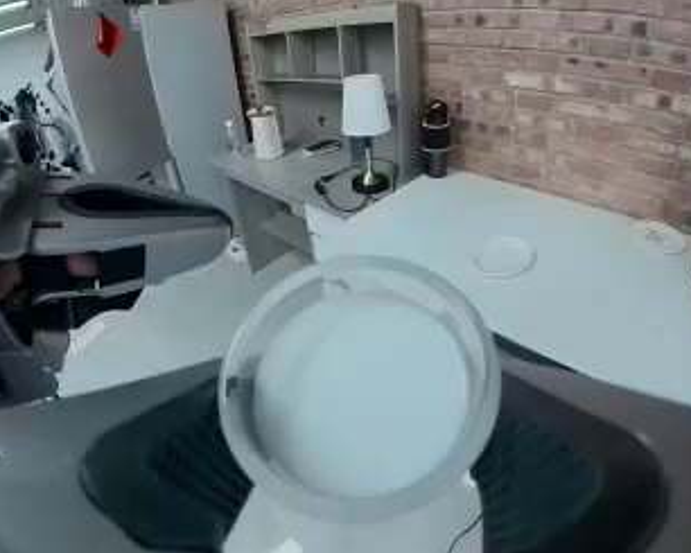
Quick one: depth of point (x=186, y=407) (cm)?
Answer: 7.2 cm.
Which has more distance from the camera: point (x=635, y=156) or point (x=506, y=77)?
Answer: Point (x=506, y=77).
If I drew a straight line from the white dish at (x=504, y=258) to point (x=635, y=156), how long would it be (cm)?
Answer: 48.8 cm.
